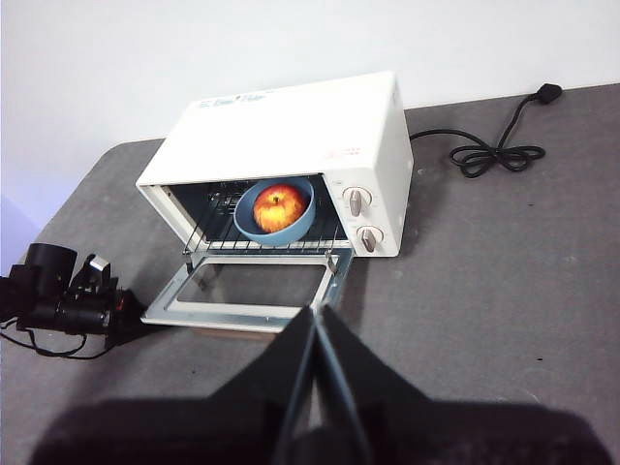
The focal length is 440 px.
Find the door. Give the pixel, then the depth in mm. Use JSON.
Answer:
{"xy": [223, 313], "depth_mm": 610}

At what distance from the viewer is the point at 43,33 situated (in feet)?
3.058

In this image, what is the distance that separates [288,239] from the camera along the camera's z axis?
597mm

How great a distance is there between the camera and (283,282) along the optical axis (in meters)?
0.698

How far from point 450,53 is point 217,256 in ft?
1.826

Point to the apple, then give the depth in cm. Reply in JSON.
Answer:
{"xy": [278, 204], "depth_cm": 58.9}

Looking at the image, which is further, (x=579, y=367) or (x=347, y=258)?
(x=347, y=258)

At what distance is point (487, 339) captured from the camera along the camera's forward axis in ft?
1.801

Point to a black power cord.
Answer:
(494, 156)

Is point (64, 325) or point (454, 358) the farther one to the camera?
point (64, 325)

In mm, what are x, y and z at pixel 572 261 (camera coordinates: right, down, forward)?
(339, 40, 586)

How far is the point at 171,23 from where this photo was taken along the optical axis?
0.860 meters

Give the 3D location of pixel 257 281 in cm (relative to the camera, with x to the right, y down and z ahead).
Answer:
(-9.9, 8.3, 71.5)

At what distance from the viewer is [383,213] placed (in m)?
0.572

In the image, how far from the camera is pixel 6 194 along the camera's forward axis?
1.428m

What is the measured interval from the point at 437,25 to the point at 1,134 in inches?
46.33

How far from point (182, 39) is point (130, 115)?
0.930 ft

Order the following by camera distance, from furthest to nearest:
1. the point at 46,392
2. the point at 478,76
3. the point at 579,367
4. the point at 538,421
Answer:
the point at 478,76 → the point at 46,392 → the point at 579,367 → the point at 538,421

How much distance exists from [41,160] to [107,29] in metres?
0.557

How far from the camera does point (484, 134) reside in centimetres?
79.5

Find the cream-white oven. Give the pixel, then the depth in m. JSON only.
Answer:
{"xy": [291, 121], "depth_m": 0.616}

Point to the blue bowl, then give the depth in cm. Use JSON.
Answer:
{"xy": [276, 235], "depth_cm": 58.3}
